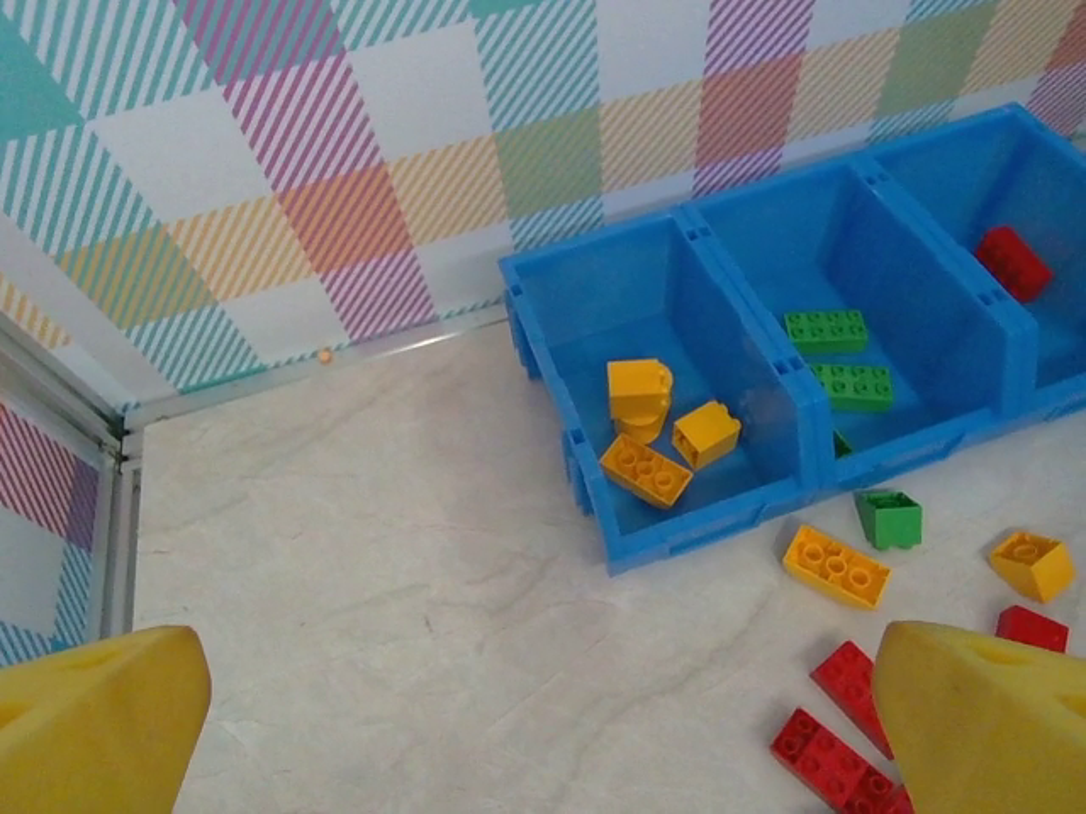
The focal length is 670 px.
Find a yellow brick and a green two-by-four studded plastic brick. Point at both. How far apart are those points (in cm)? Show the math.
Yellow brick: pixel (706, 433), depth ≈ 50.3 cm
Green two-by-four studded plastic brick: pixel (857, 389), depth ≈ 52.2 cm
Difference in the image plane ≈ 12.9 cm
Depth difference = 52.2 - 50.3 = 1.9 cm
Distance = sqrt(difference in the image plane^2 + depth difference^2) = sqrt(12.9^2 + 1.9^2) = 13.0 cm
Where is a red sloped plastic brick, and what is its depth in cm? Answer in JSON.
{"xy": [842, 677], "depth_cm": 41.6}
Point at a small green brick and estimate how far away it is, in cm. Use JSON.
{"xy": [891, 518], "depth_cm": 46.1}
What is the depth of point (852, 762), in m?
0.391
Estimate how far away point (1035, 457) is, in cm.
50.1
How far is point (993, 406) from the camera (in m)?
0.463
